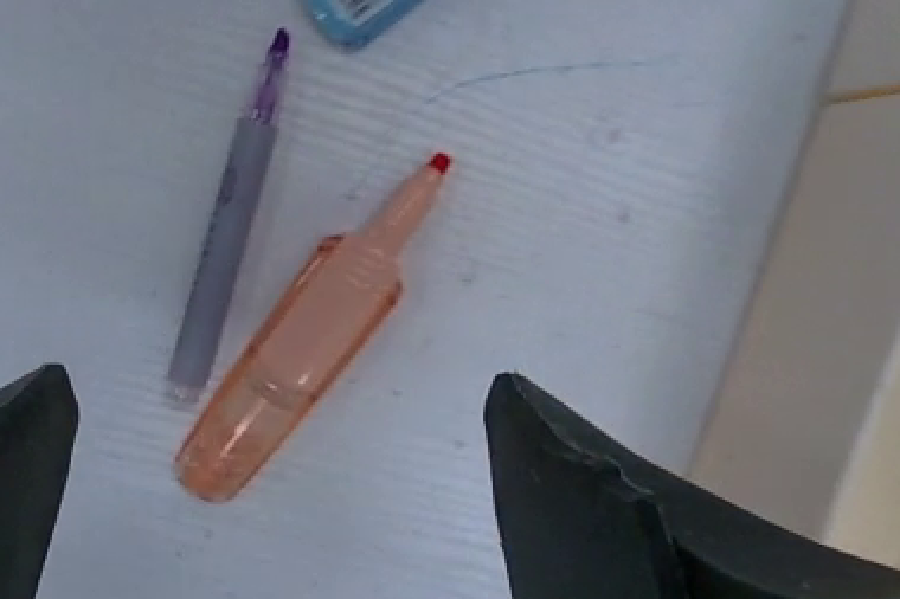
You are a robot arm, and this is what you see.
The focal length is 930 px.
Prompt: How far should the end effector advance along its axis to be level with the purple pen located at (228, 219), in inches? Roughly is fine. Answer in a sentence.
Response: To be level with the purple pen located at (228, 219), the gripper must still advance 4in.

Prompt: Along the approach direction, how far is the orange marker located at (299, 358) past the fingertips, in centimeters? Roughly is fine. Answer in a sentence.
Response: The fingertips would draw level with the orange marker located at (299, 358) after a forward move of 7cm.

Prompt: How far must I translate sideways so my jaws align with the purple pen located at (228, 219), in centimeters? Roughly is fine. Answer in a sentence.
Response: The side offset from the fingertips to the purple pen located at (228, 219) works out to 2cm to the left.

